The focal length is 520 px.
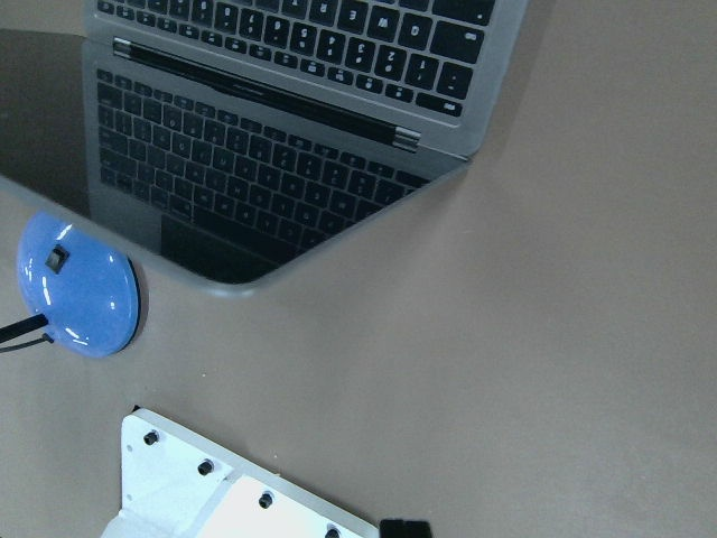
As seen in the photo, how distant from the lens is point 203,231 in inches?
5.46

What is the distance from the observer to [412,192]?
0.700 feet

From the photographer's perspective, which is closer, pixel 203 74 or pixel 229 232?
pixel 229 232

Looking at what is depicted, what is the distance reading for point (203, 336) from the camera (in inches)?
16.48

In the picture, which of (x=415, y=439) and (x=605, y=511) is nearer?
(x=605, y=511)

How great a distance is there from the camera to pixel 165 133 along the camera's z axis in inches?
8.45

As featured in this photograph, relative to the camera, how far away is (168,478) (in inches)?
18.07

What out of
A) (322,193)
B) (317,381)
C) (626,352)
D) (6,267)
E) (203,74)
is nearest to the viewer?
(322,193)

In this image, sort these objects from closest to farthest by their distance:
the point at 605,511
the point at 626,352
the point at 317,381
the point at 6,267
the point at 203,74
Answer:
the point at 626,352
the point at 605,511
the point at 203,74
the point at 317,381
the point at 6,267

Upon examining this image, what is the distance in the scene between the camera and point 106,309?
0.444m

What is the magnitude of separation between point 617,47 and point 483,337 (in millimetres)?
170

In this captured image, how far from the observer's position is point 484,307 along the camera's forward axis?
1.019 feet

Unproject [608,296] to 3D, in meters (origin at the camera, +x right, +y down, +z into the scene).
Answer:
(0.134, 0.016, 0.279)

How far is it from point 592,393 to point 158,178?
0.257 m

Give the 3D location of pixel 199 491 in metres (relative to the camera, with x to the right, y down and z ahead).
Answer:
(-0.137, 0.192, 0.444)

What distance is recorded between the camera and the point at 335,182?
0.679 feet

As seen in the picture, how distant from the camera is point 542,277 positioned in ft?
0.956

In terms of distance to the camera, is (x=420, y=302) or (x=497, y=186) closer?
(x=497, y=186)

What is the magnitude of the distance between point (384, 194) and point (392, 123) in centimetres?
11.0

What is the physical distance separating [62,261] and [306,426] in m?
0.238

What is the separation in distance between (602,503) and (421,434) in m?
0.115

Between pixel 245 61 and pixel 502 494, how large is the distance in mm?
325

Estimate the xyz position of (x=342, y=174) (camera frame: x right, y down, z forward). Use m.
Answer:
(-0.007, -0.039, 0.219)
